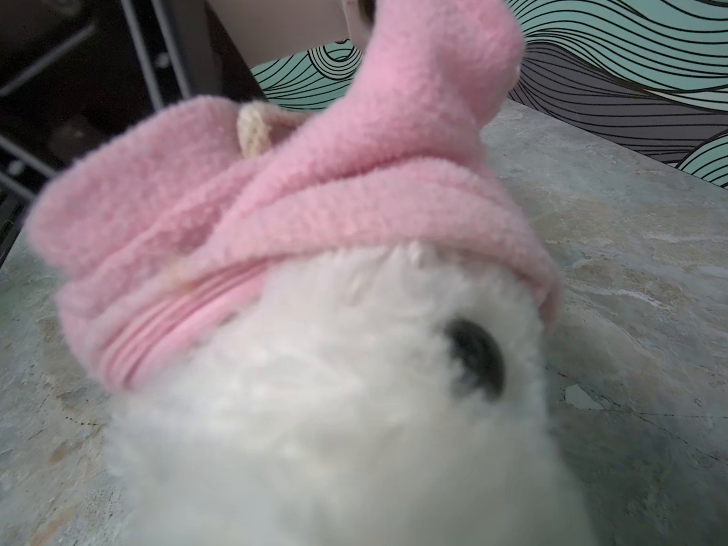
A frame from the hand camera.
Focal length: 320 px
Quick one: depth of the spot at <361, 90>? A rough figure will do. 0.07 m.
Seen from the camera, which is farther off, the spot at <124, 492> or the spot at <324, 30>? The spot at <124, 492>.
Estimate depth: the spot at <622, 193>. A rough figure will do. 0.33 m.
